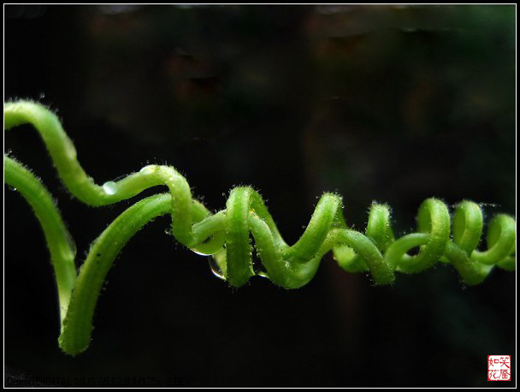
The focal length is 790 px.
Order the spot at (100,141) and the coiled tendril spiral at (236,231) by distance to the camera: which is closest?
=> coiled tendril spiral at (236,231)
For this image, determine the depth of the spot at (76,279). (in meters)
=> 0.069
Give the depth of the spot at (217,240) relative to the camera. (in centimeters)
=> 7.0
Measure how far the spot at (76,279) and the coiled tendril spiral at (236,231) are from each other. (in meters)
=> 0.015
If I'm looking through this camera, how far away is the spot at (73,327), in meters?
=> 0.068
